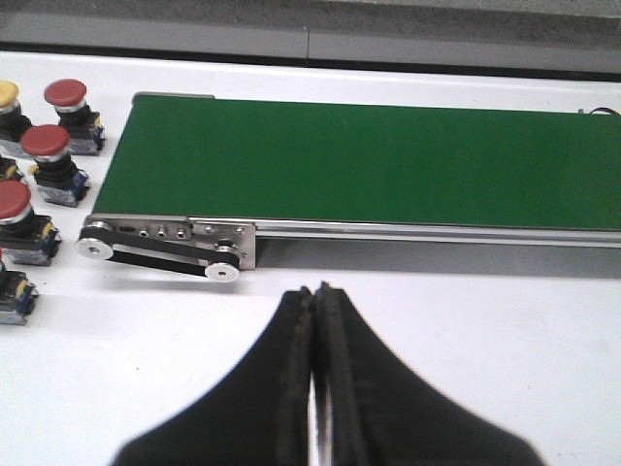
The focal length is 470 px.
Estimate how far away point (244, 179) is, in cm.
40.3
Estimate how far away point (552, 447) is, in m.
0.348
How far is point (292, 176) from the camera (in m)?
0.408
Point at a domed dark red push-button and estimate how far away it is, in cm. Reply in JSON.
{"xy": [14, 191], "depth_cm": 37.4}
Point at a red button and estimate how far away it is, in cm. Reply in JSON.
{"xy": [65, 92], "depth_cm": 45.4}
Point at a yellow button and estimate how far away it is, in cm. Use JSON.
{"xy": [10, 91], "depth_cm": 45.1}
